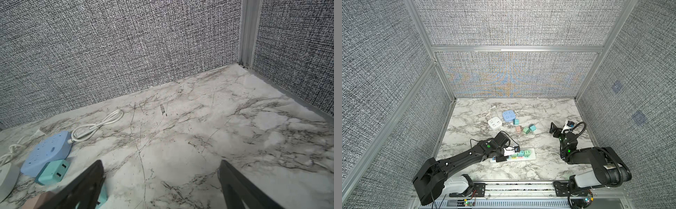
The blue power strip located at (47, 151) is located 36.5 cm from the end effector's fingertips.
